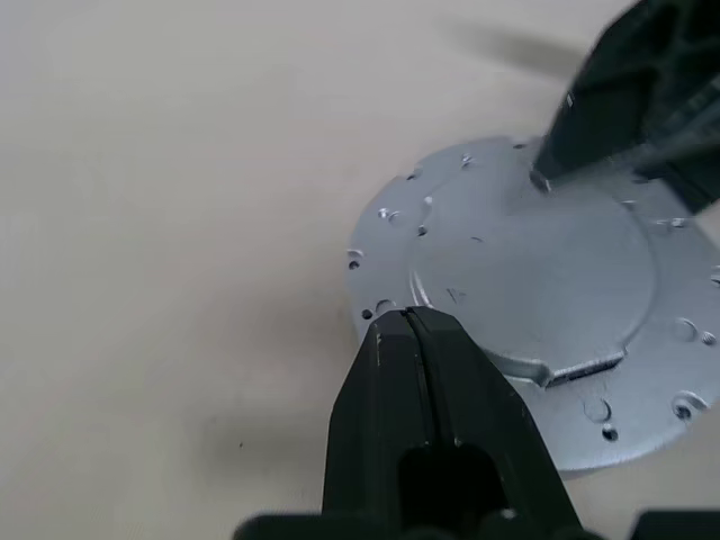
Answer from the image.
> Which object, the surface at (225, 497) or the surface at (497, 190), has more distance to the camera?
the surface at (497, 190)
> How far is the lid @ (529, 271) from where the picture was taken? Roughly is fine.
0.11 m
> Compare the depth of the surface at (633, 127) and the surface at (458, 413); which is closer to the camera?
the surface at (458, 413)
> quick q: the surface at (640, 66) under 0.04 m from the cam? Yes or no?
no
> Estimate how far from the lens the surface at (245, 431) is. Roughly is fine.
0.11 m
